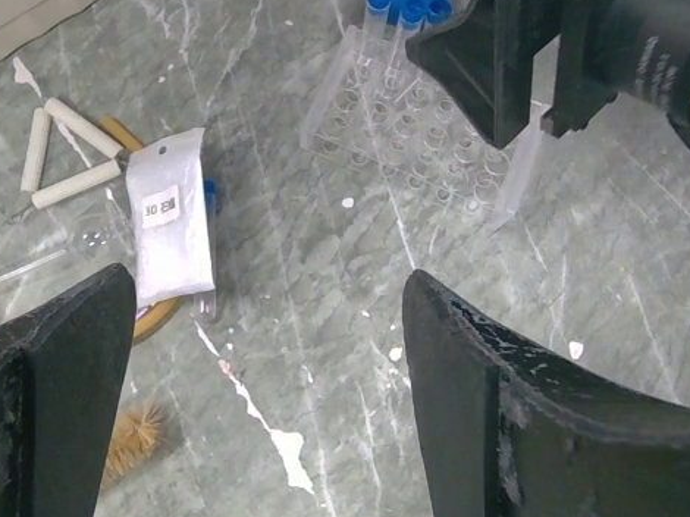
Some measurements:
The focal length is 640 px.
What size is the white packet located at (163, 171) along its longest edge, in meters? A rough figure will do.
approx. 0.09 m
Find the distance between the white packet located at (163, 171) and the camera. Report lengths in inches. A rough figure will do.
approx. 15 in
